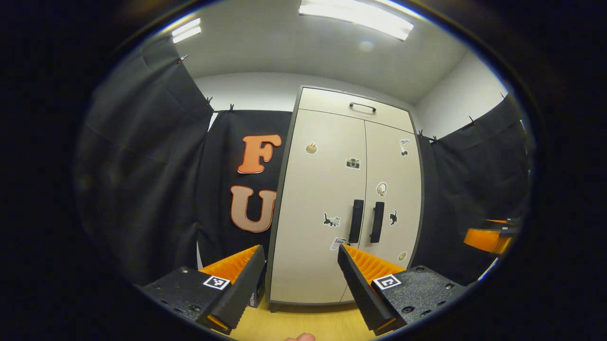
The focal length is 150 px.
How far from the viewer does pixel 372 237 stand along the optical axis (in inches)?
14.93

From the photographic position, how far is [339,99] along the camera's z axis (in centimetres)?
54.6

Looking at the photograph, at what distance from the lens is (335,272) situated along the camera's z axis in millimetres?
378

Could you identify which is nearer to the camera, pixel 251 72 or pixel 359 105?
pixel 359 105

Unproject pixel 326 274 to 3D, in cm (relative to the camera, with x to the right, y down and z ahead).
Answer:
(7.5, 36.7, 37.5)

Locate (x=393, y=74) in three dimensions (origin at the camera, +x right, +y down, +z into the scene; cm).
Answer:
(129.4, -158.1, 140.3)

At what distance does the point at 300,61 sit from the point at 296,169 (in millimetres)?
2090

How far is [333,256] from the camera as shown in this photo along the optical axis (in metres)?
0.392

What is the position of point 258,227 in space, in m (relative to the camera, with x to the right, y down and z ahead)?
(-0.271, 0.386, 0.861)

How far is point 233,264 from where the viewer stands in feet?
0.296

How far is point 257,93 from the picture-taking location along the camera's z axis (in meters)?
1.716

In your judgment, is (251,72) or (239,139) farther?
(251,72)

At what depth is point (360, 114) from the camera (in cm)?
52.8

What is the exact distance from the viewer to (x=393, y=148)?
1.612 ft

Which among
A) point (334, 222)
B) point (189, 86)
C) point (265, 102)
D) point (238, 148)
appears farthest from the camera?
point (265, 102)

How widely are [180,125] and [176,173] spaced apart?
325mm

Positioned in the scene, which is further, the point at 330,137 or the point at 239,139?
the point at 239,139

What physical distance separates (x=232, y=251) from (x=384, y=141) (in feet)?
3.799

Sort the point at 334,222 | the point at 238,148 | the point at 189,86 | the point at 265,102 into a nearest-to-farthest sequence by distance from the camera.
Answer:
the point at 334,222 → the point at 189,86 → the point at 238,148 → the point at 265,102

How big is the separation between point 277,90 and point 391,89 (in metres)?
1.774

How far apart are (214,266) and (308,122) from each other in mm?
513

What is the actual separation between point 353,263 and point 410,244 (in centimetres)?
50.5

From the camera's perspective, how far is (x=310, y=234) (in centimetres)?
40.7
